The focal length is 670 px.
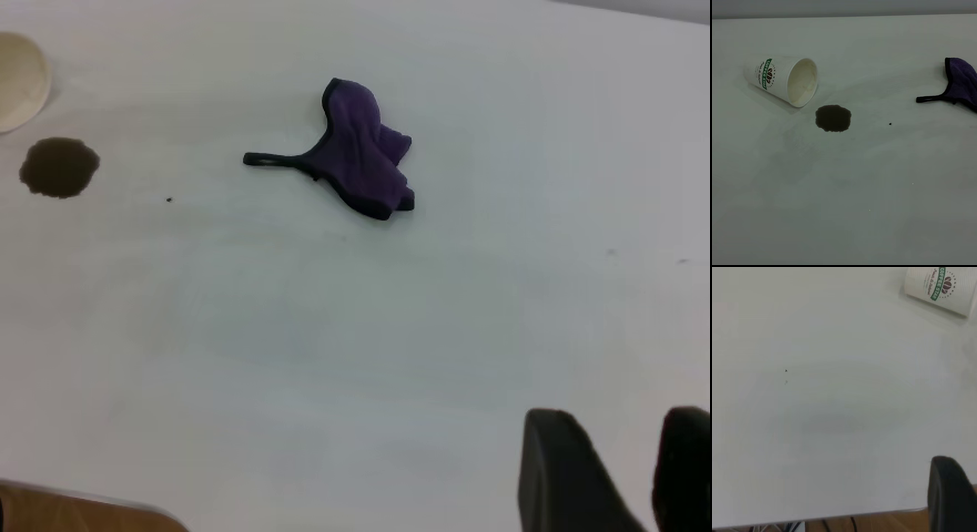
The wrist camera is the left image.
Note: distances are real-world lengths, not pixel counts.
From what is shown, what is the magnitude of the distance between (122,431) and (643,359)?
38.6 centimetres

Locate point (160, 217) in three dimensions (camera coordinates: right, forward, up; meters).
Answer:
(-0.157, 0.565, 0.045)

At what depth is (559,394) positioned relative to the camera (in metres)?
0.501

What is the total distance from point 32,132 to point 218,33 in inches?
8.06

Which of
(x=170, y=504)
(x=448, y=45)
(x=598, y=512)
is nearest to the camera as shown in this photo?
(x=598, y=512)

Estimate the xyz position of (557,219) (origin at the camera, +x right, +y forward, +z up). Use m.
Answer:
(0.179, 0.583, 0.045)

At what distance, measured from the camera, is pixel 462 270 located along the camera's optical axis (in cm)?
55.2

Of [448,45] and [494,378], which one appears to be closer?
[494,378]

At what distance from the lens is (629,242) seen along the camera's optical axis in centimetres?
57.5

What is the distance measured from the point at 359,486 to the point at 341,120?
317 millimetres

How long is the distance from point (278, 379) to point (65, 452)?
152 mm

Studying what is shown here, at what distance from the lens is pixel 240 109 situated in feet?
2.074

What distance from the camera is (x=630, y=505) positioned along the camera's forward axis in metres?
0.462

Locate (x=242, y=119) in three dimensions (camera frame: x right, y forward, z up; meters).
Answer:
(-0.098, 0.625, 0.140)

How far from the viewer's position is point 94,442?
467 mm

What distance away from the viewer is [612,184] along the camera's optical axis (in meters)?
0.606

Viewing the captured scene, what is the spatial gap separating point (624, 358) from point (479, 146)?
0.745 ft

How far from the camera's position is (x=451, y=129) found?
631 mm

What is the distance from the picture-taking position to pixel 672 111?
25.79 inches

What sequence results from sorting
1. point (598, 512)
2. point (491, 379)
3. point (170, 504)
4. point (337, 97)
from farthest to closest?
point (337, 97)
point (491, 379)
point (170, 504)
point (598, 512)

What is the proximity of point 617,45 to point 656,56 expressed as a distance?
40 mm

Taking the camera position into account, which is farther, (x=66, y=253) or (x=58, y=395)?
(x=66, y=253)

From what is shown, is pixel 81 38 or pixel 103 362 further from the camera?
pixel 81 38
